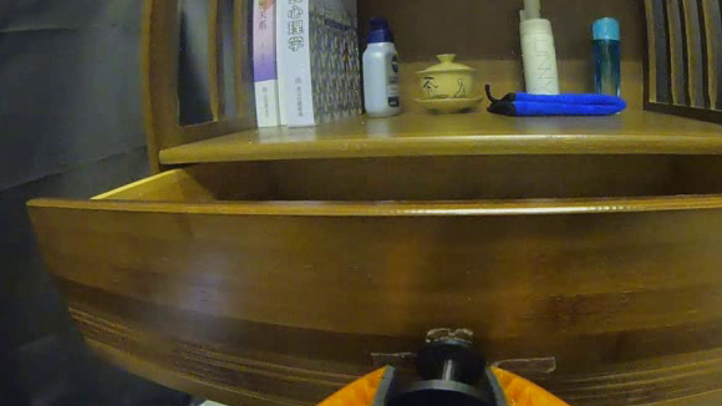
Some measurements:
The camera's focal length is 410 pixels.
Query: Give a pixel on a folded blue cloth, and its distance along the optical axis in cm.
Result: column 558, row 103, 38.4 cm
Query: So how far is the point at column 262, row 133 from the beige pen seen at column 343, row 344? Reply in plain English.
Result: I don't see the beige pen anywhere in the frame.
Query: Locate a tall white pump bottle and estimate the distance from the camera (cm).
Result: column 537, row 44, 43.9 cm
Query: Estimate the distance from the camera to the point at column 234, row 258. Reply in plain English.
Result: Approximately 16.9 cm.
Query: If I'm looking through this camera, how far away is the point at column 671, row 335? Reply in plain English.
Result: Somewhere near 12.7 cm.
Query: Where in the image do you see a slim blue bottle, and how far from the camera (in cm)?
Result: column 606, row 54, 40.6 cm
